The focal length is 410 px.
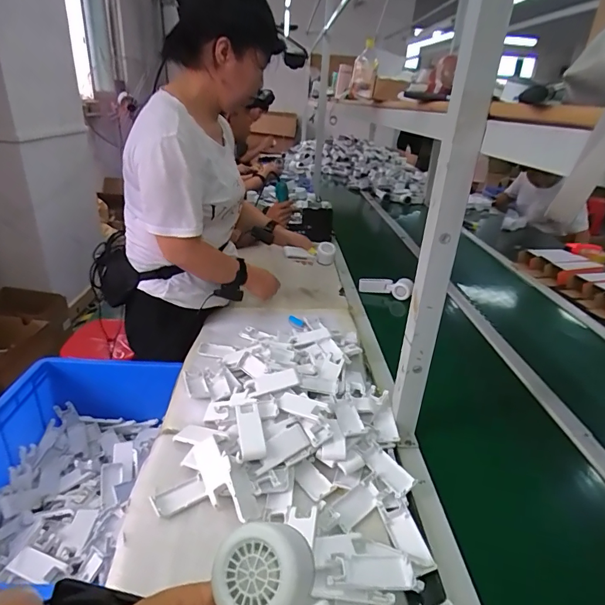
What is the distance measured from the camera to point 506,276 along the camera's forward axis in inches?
61.95

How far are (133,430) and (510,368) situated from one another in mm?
902

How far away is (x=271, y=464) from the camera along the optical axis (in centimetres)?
62.1

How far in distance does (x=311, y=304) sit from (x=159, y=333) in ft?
1.438

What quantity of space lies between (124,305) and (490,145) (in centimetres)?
91.5

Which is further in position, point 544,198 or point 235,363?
point 544,198

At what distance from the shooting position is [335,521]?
0.554 meters

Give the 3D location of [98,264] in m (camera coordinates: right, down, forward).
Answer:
(-0.512, -0.097, 1.024)

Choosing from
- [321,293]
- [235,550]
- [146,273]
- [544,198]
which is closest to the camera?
[235,550]

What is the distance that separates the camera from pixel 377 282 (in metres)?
1.247

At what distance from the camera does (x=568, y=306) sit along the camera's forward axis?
52.53 inches

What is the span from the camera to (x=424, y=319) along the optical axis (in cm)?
64.5

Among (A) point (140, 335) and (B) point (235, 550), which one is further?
(A) point (140, 335)

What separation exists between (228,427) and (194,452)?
65mm

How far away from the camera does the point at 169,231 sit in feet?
3.007

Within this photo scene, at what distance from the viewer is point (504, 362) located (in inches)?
37.11

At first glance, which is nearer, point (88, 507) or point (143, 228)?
point (88, 507)

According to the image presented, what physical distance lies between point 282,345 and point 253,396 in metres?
0.211

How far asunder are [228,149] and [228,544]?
0.922 metres

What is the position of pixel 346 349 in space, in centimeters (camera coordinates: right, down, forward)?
(9.8, 10.5, 91.6)

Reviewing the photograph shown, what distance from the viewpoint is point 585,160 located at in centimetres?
33.4

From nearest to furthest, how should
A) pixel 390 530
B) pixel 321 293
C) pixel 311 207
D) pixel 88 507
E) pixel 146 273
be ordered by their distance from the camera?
pixel 390 530 < pixel 88 507 < pixel 146 273 < pixel 321 293 < pixel 311 207

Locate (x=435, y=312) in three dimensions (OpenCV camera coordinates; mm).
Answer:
(210, 15, 640)
